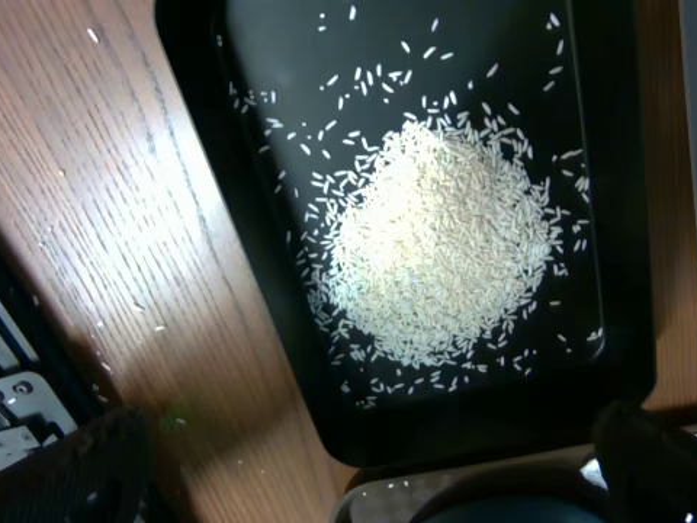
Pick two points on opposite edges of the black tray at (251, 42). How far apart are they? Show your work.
Physical size ≈ 20.0 cm
Opposite edges: (239, 235), (645, 214)
Size in pixels = √((645 − 239)² + (235 − 214)²) = 407 px
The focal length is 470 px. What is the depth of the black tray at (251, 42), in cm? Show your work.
Depth = focal length × physical size ÷ size in pixels = 470 × 20.0 ÷ 407 = 23.1 cm
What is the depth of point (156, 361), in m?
0.30
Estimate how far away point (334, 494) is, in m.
0.34
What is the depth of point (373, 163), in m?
0.25
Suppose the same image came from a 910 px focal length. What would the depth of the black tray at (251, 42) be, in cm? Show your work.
Depth = focal length × physical size ÷ size in pixels = 910 × 20.0 ÷ 407 = 44.7 cm
